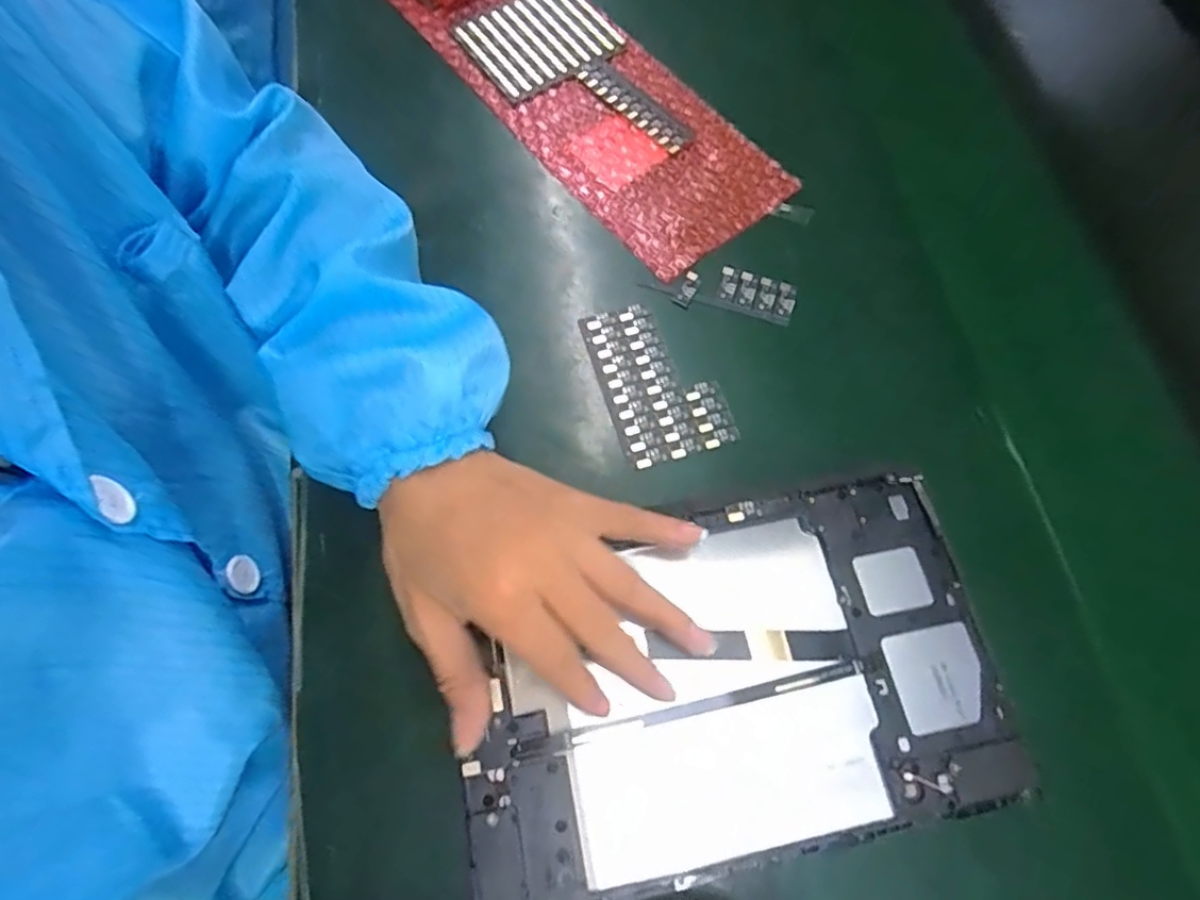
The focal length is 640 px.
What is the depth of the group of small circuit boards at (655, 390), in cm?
36.1
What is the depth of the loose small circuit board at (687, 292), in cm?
37.9
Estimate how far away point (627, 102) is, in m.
0.437
